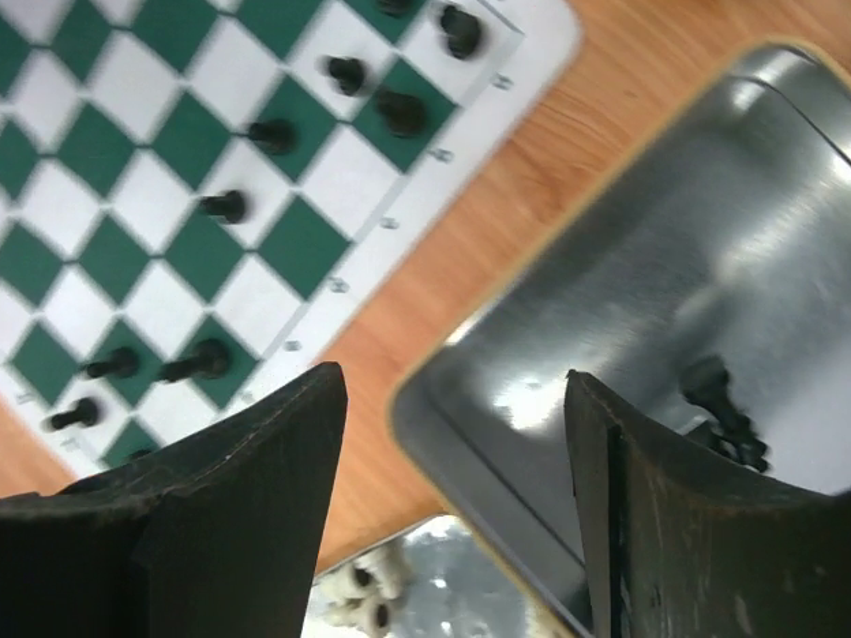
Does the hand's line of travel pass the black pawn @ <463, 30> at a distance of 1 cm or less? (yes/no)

no

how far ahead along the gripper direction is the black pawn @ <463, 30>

13.8 cm

